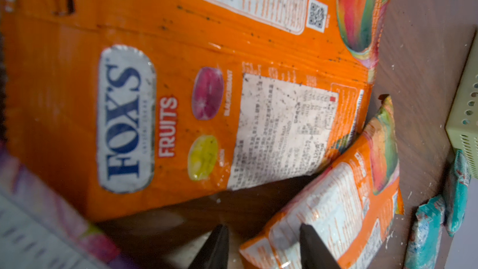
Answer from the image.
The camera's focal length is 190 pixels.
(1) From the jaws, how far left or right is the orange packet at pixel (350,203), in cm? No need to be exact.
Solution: right 5 cm
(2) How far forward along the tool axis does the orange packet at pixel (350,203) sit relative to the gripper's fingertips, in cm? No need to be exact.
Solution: 2 cm
